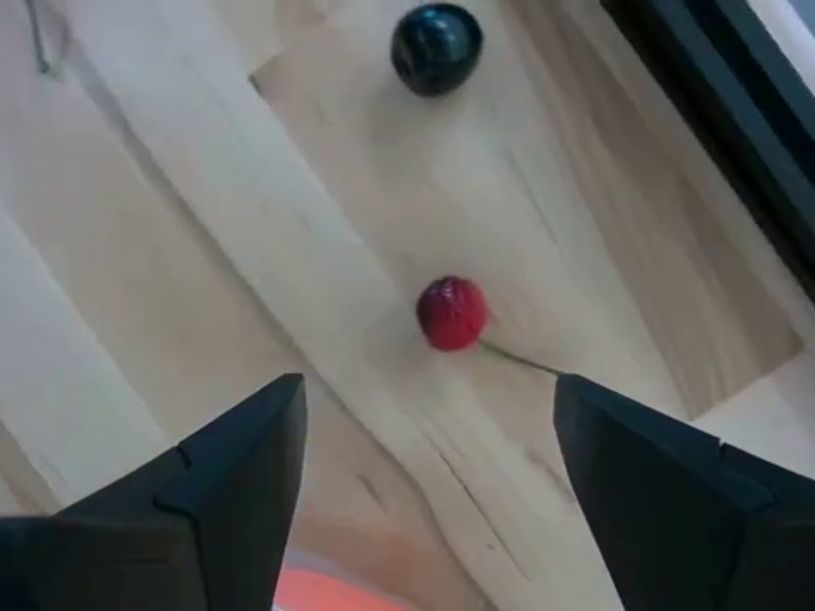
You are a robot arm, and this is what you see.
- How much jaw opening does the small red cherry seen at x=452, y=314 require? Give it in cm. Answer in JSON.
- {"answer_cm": 1.9}
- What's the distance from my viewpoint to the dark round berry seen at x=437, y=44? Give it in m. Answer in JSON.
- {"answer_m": 0.146}
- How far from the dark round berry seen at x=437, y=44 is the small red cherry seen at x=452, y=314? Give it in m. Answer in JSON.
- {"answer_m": 0.072}
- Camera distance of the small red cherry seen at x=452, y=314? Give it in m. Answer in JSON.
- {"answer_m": 0.153}
